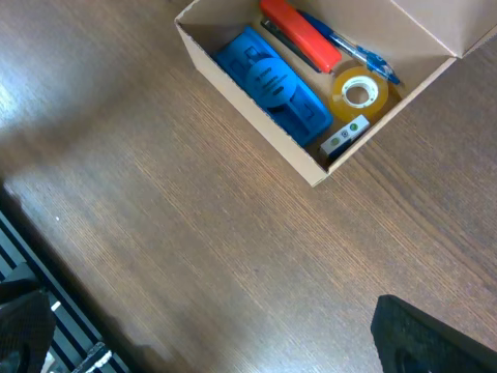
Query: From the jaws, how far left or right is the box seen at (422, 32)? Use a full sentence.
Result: The left/right displacement of the box seen at (422, 32) relative to the tool tip is 0.165 m right.
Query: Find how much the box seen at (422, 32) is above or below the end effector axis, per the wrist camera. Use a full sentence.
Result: To line the gripper up with the box seen at (422, 32) in its own frame, it must move 0.072 m up.
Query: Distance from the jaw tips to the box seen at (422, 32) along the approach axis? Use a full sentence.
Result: Only counting the approach direction, the box seen at (422, 32) is forward of the fingertip plane by 0.222 m.
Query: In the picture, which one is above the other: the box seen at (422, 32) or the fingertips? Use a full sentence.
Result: In the picture, the box seen at (422, 32) is above the fingertips.
